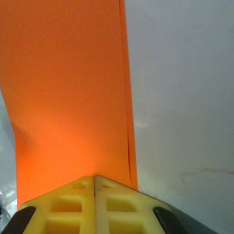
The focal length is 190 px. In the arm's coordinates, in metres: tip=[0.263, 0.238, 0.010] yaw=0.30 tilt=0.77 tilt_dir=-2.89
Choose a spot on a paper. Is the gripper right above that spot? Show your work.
Paper: pixel (64, 87)
Where the gripper would land: (96, 184)
Error right in the picture: about -0.018 m
Error up in the picture: about 0.045 m
Picture right, in the arm's axes = (cos(yaw), sin(yaw)) = (cos(0.30), sin(0.30)) = (0.955, 0.296)
Picture up, in the arm's axes = (-sin(yaw), cos(yaw)) = (-0.296, 0.955)
Move = error right * picture right + error up * picture up = -0.018 * (0.955, 0.296) + 0.045 * (-0.296, 0.955) = (-0.031, 0.038) m
Goal = tip + move = (0.263, 0.238) + (-0.031, 0.038) = (0.232, 0.276) m
Length of the move = sqrt((-0.031)^2 + 0.038^2) = 0.049 m
Lined up (within 0.02 m)? 0.049 >= 0.02, so no
